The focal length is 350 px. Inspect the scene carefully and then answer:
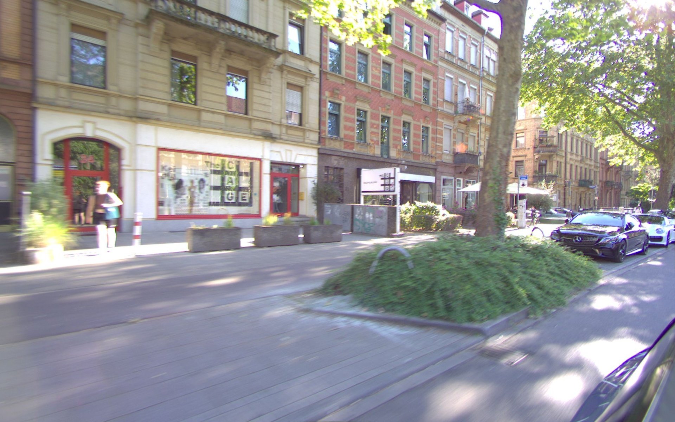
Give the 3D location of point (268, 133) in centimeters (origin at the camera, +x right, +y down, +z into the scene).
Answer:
(-315, -349, 1718)

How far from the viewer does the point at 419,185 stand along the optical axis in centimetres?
2777

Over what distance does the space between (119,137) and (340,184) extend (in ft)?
37.9

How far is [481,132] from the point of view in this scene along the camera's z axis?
101 feet

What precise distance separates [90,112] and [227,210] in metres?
6.65

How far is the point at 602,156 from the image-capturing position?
56979 millimetres

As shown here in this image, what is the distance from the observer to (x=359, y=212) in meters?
15.7

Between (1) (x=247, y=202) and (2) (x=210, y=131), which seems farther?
(1) (x=247, y=202)

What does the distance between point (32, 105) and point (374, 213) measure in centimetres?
1283

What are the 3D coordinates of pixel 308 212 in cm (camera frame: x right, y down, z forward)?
(-135, 28, 1916)

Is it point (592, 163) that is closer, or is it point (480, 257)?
point (480, 257)

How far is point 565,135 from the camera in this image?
45281 millimetres

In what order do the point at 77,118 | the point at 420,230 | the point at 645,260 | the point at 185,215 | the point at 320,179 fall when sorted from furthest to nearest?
1. the point at 320,179
2. the point at 420,230
3. the point at 185,215
4. the point at 77,118
5. the point at 645,260

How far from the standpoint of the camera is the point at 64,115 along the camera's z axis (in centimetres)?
1225

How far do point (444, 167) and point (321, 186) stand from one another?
42.9 feet

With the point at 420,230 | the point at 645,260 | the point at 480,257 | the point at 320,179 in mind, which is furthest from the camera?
the point at 320,179

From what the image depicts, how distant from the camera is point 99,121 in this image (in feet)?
42.4

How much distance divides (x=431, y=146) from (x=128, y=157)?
2028 cm

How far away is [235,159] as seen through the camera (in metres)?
17.1

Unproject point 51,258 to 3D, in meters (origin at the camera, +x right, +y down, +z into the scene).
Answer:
(-5.93, 1.04, 7.37)

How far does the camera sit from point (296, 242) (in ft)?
36.6

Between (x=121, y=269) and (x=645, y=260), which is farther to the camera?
(x=645, y=260)

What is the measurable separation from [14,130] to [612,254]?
18.7 metres
